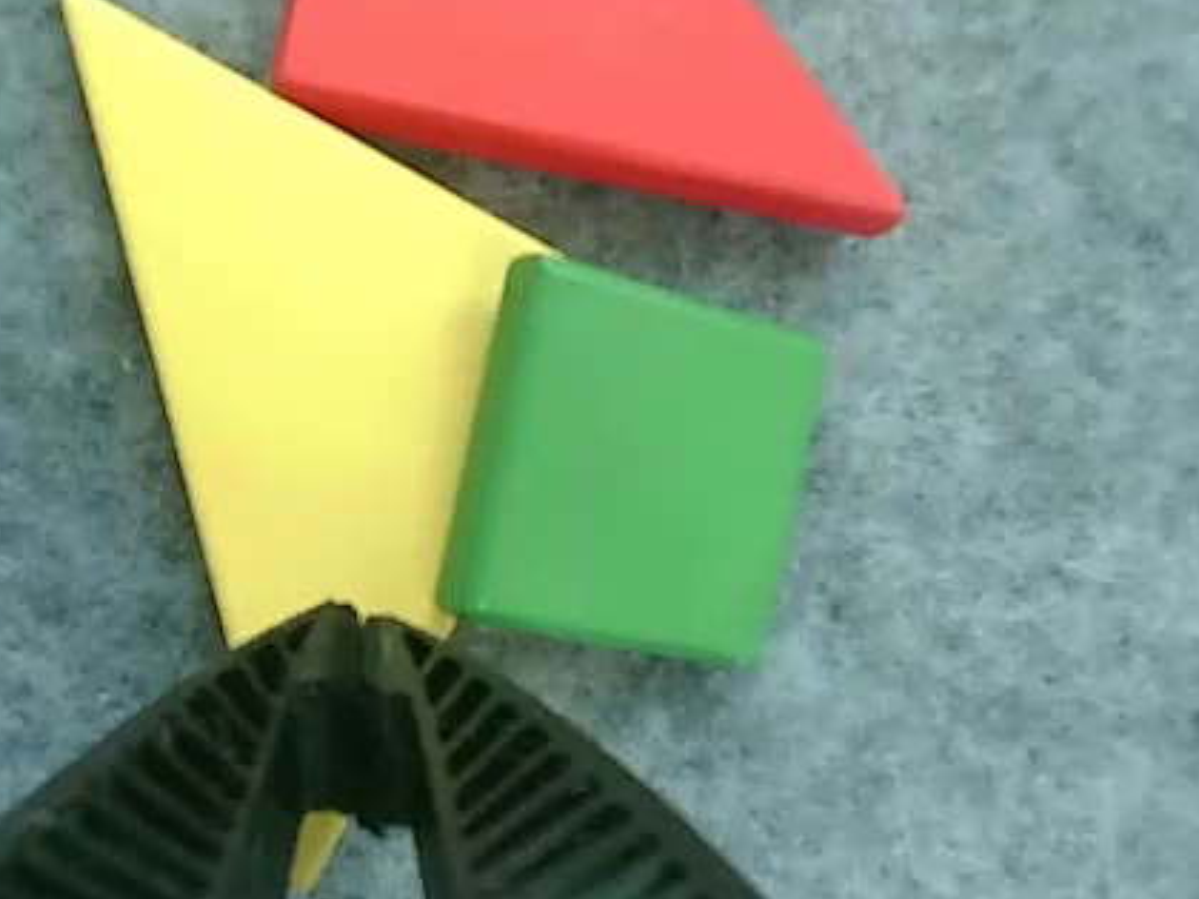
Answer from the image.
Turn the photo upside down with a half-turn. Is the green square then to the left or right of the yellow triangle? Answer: Left.
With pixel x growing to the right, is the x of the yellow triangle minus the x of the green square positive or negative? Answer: Negative.
